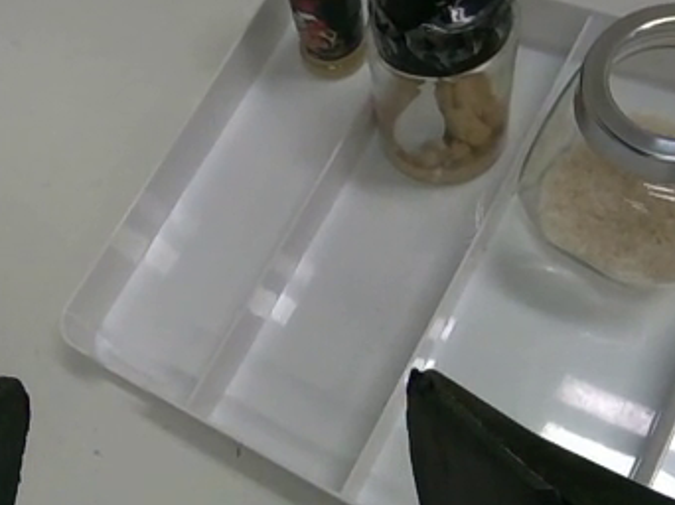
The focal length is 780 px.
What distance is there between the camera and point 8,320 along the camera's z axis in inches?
16.07

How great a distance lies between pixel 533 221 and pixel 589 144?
0.249ft

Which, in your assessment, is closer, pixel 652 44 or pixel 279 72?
pixel 652 44

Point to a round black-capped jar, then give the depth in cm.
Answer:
(443, 38), 31.3 cm

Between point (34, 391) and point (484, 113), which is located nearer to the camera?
point (484, 113)

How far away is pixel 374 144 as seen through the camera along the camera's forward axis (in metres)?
0.422

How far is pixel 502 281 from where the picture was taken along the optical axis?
1.254 ft

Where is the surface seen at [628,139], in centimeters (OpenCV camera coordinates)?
(10.1, -3.9, 28.9)

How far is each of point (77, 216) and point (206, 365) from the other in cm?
13.4

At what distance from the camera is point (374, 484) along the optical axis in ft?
1.146

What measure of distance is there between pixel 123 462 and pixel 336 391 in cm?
11.0

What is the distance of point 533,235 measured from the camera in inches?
15.07

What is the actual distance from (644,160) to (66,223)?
296 mm

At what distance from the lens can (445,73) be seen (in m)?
0.329

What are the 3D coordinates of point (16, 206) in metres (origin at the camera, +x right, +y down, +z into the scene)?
(-0.187, -0.027, 0.438)

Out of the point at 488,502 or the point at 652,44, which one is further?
the point at 652,44

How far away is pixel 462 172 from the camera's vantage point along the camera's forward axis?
398mm

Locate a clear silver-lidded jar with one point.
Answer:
(664, 146)

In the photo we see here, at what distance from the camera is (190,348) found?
388 mm
